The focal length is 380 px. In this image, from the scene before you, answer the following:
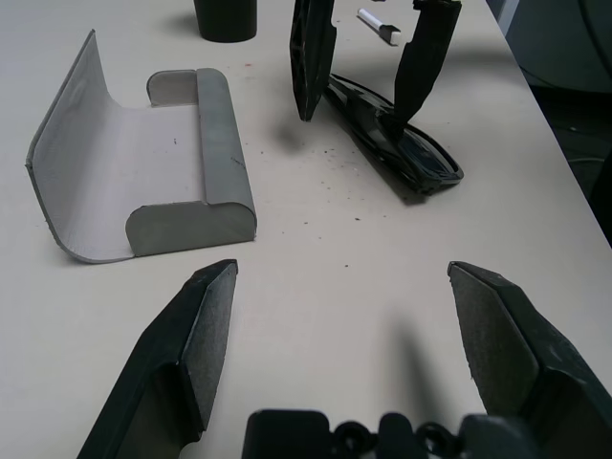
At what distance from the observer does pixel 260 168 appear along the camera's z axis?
8.71 inches

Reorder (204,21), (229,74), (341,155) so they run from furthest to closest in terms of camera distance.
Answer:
(204,21) > (229,74) > (341,155)

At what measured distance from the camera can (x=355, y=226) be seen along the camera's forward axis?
188 millimetres

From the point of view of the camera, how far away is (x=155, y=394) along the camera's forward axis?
0.236ft

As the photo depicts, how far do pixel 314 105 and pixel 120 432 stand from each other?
0.624ft

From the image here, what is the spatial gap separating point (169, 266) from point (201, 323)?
8.7 cm

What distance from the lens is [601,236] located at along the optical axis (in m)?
0.185

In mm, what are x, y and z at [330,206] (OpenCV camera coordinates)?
(12, -14, 199)

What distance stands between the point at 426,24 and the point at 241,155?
125mm

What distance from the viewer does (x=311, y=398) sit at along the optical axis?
0.415 feet

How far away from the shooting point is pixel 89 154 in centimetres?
20.7

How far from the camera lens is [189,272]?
0.165 m

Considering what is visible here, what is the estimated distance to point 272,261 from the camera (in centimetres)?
17.0

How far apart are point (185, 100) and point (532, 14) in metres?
1.703

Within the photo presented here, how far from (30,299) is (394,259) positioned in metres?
0.156

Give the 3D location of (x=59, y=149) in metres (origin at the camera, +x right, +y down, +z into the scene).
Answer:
(-0.108, -0.036, 0.162)

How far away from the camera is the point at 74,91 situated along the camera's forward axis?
186 millimetres

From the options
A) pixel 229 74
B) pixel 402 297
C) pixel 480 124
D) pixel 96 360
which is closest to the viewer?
pixel 96 360

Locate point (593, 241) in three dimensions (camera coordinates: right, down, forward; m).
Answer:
(0.141, 0.004, 0.183)

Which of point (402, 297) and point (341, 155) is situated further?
point (341, 155)

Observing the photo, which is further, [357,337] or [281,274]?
[281,274]

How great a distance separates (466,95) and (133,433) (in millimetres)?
319

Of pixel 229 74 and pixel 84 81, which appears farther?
pixel 229 74
